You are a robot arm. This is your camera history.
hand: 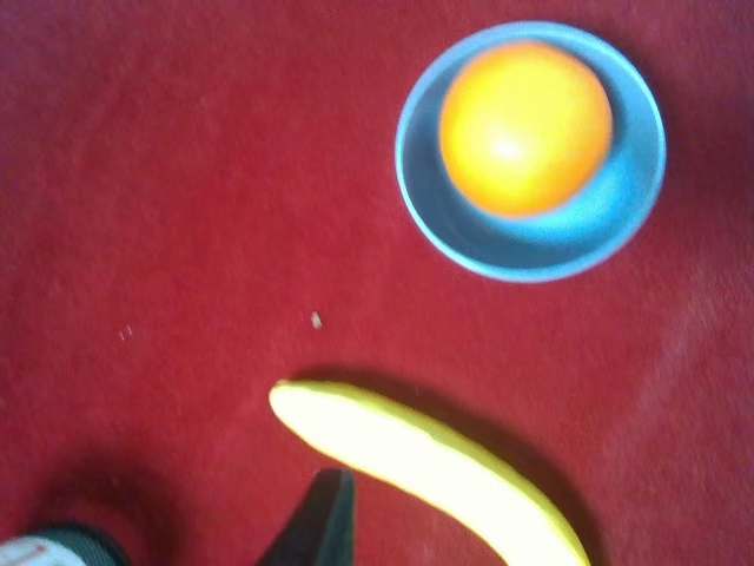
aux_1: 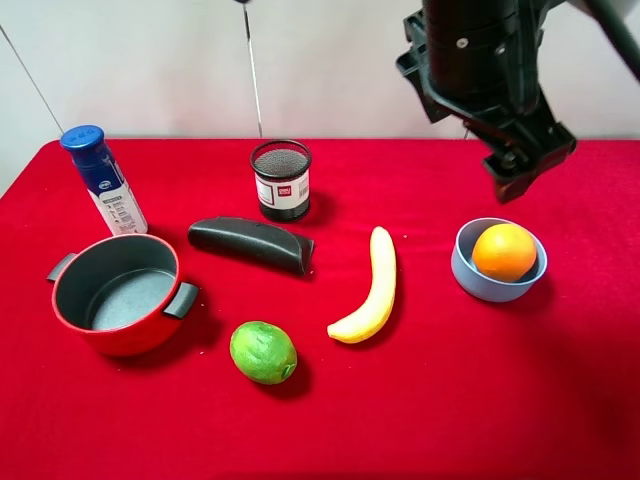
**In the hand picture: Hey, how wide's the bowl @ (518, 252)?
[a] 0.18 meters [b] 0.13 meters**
b

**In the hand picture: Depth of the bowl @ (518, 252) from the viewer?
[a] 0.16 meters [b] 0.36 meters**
b

